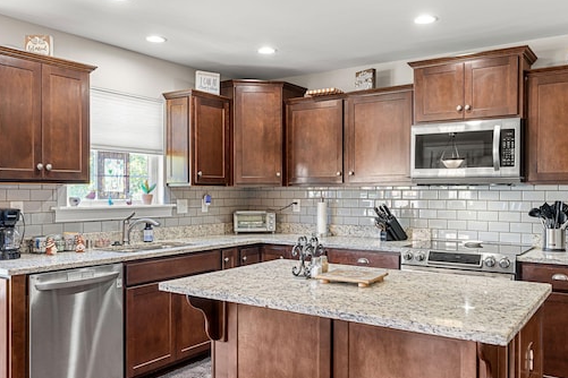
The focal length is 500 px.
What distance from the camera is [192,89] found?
14.3 ft

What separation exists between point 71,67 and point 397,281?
99.1 inches

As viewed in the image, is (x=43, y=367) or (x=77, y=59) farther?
(x=77, y=59)

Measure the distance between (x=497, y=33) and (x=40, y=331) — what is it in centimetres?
367

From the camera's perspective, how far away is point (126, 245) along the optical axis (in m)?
3.93

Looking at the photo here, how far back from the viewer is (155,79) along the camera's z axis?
14.4 feet

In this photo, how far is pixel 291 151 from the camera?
4.77m

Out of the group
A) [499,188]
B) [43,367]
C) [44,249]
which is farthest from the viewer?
[499,188]

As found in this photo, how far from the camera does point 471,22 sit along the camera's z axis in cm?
351

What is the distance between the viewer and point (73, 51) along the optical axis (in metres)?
3.73

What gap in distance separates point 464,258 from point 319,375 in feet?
6.26

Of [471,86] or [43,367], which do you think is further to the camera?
[471,86]

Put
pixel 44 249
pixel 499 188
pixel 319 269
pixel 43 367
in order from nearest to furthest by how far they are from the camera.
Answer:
pixel 319 269, pixel 43 367, pixel 44 249, pixel 499 188

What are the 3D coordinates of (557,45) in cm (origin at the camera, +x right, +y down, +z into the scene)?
(207, -108, 384)

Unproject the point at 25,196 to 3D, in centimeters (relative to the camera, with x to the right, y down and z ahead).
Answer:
(-175, 5, 341)

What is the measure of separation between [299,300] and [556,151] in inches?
102

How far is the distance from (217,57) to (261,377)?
2981 mm

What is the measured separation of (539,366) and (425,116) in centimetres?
227

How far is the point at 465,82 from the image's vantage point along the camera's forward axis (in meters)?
3.80

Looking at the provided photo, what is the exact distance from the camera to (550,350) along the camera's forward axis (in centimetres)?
325

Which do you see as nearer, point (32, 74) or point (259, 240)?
point (32, 74)

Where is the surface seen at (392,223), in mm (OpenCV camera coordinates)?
(940, 300, 4342)

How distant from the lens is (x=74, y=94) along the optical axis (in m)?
3.39
